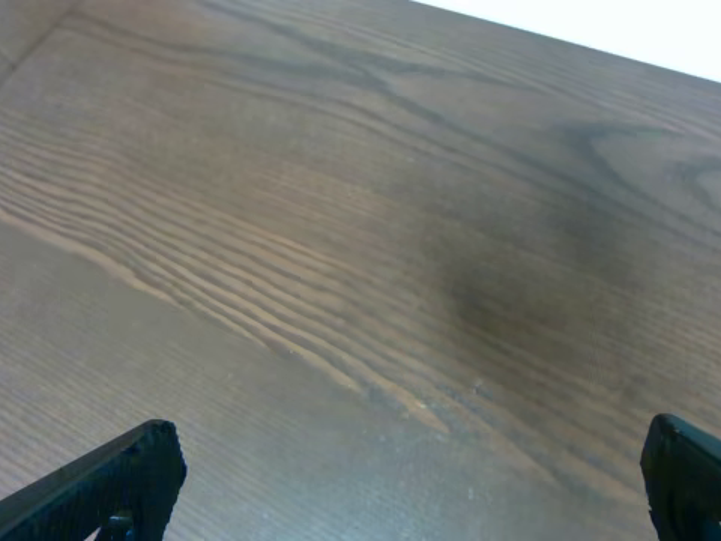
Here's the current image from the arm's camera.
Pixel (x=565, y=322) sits 32.1 cm from the camera.
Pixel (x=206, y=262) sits 38.2 cm from the camera.
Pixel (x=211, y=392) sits 34.0 cm from the camera.
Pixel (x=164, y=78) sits 46.6 cm from the camera.
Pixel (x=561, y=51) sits 41.2 cm from the camera.
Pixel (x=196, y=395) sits 34.1 cm from the camera.
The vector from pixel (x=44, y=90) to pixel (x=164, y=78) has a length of 11.7 cm.
